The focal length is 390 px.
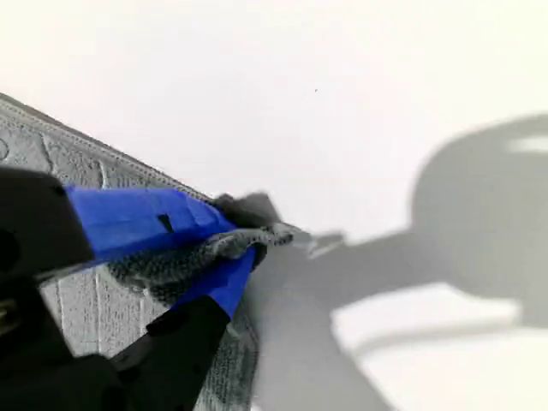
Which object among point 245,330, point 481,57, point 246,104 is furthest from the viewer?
point 245,330

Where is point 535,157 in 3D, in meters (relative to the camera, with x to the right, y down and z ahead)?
(0.068, -0.013, 0.102)

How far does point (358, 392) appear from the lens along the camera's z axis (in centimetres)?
15.7

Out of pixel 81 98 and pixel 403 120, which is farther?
pixel 81 98

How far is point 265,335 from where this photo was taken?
6.51 inches

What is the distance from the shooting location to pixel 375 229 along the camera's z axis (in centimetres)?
12.7

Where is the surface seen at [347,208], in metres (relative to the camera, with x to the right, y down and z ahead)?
(0.023, 0.001, 0.128)

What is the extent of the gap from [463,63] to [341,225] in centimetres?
6.0

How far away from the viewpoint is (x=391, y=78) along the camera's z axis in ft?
0.351

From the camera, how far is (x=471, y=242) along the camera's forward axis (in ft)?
0.386

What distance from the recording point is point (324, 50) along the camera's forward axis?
11.0 centimetres

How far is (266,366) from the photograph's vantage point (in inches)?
6.73

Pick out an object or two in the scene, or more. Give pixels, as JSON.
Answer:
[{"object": "towel", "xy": [86, 290]}]

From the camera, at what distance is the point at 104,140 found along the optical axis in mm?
150

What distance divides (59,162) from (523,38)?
16.1 cm

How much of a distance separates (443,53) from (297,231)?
0.235ft

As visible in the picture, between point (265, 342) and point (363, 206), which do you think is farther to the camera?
point (265, 342)

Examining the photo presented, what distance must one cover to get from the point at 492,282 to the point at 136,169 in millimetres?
130
